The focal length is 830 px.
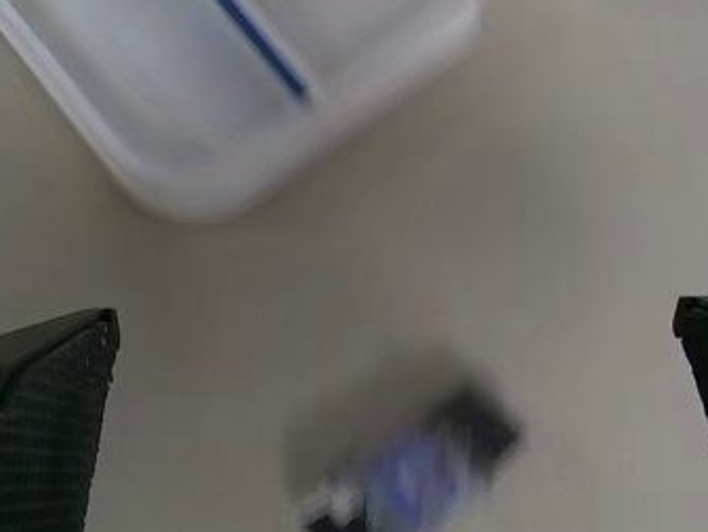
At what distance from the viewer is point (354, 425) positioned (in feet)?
0.523

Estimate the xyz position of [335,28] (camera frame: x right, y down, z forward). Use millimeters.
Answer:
(-4, -52, 181)

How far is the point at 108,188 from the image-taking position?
0.567ft

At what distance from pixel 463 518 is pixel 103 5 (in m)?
0.133

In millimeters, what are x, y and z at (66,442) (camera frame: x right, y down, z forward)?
(-29, 18, 83)

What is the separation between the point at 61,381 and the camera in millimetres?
83

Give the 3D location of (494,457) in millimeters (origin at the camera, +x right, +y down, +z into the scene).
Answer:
(26, 36, 157)

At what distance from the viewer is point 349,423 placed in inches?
6.28

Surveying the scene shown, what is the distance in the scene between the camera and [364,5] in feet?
0.596

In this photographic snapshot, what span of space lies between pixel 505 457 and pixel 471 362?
19 millimetres

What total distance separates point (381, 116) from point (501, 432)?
0.070 m

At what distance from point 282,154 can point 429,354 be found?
52 mm

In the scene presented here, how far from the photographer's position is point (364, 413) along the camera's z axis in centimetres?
16.0

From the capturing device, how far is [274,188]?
0.570 feet

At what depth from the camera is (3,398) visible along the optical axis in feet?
0.229

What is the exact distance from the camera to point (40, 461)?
7.5 cm
